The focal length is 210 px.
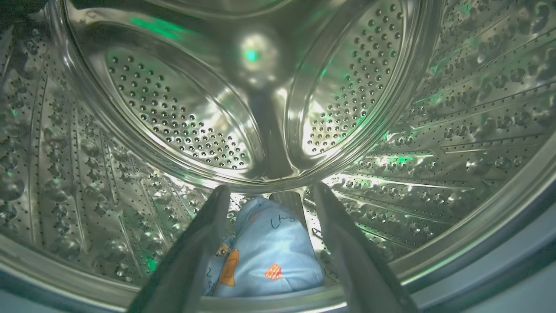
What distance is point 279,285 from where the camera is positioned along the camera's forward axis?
0.203 m

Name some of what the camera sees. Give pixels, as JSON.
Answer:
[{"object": "perforated steel drum", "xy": [173, 126]}]

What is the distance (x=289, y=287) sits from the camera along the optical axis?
0.666 feet
